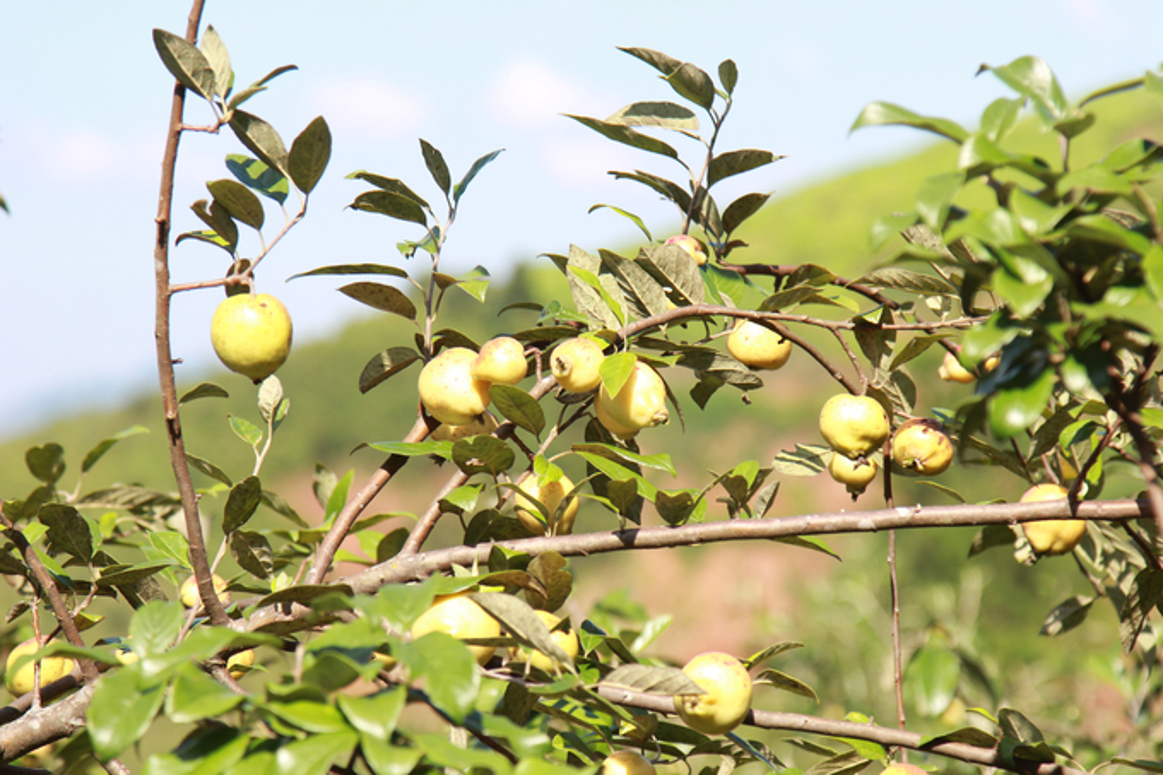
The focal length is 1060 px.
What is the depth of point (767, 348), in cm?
73.6
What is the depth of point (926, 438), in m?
0.68
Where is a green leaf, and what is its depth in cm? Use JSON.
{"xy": [907, 120], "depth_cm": 47.2}
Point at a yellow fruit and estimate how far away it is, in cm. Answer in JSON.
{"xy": [459, 623], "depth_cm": 56.7}
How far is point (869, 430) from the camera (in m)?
0.66
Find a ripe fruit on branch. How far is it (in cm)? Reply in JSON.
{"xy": [252, 334], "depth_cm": 61.9}
